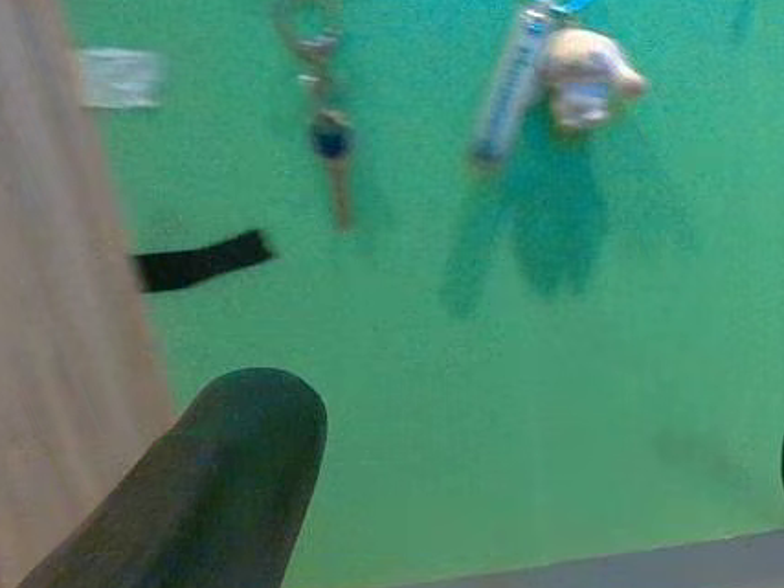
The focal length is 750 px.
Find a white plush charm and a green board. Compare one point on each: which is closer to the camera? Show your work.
White plush charm: pixel (590, 72), depth ≈ 27.4 cm
Green board: pixel (560, 355), depth ≈ 31.8 cm
Compare the depths: 27.4 < 31.8
Closer: white plush charm
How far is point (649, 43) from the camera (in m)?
0.281
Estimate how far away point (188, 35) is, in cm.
26.0
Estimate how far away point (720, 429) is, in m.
0.341
